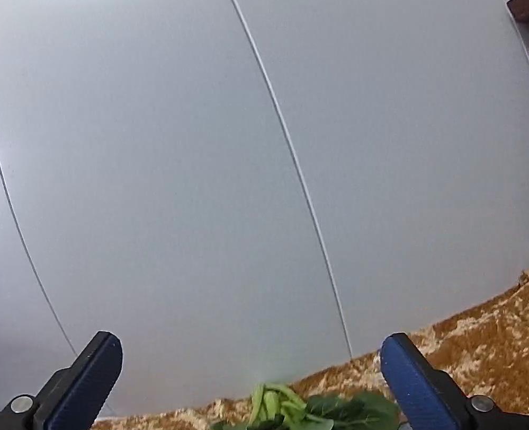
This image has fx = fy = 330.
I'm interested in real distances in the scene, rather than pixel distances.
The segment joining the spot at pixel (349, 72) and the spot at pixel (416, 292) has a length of 279 millimetres.
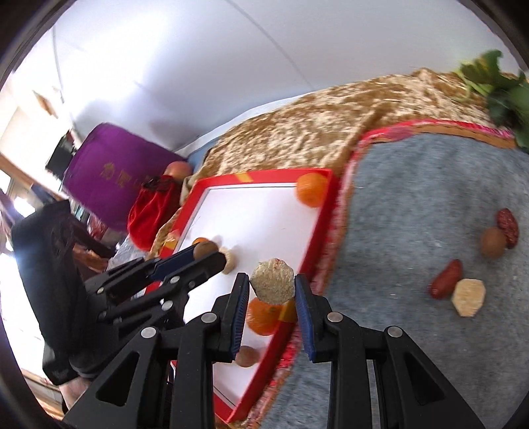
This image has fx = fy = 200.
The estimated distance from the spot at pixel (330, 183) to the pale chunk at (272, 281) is 105 millimetres.
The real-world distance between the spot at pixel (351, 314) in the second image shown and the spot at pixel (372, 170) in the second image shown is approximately 122 millimetres.
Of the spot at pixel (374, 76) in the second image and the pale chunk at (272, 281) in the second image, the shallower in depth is the pale chunk at (272, 281) in the second image.
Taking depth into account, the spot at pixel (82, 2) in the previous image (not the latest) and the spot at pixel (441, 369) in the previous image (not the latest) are 650 millimetres apart.
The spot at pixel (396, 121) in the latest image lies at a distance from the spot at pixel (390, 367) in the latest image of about 210 millimetres.
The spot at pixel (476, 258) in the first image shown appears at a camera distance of 368 millimetres.
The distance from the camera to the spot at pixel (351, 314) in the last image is 135 millimetres.
